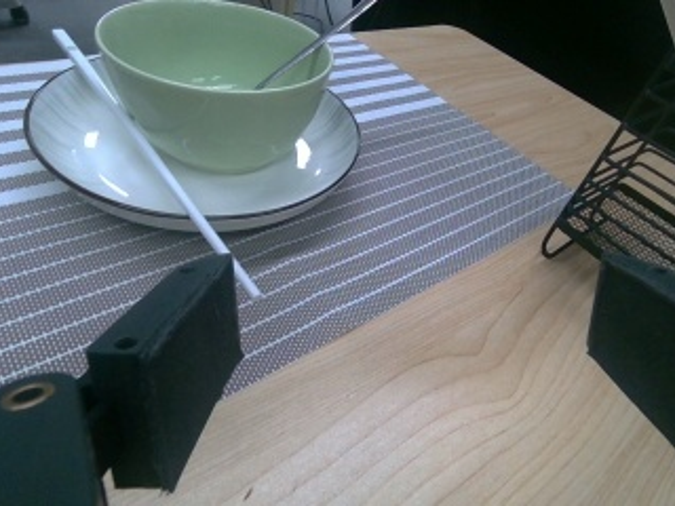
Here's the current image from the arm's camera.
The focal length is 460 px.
Which one is less deep in the scene, the surface at x=640, y=445 or the surface at x=519, y=306? The surface at x=640, y=445
What is the depth value of the surface at x=262, y=216 in cm? 22.2 centimeters
Can you tell how much farther the camera is from the surface at x=654, y=435 than from the surface at x=171, y=410 in cm? 13.2 centimeters
Is the camera more than 31 centimeters away from the surface at x=475, y=439? No
Is the surface at x=433, y=418 nearer than 30 centimeters to the camera or not? Yes
distance from the surface at x=433, y=418 to the surface at x=262, y=216 in cm? 12.1 centimeters
